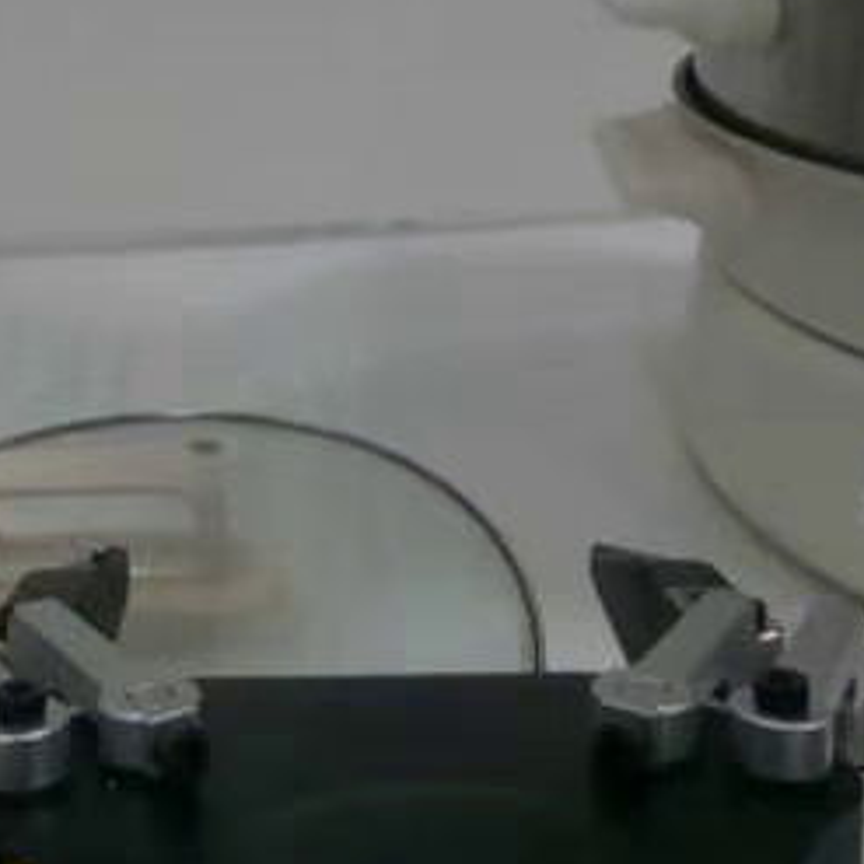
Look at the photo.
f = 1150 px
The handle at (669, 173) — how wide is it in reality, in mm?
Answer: 31 mm
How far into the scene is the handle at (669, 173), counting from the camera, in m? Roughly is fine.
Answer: 0.38 m
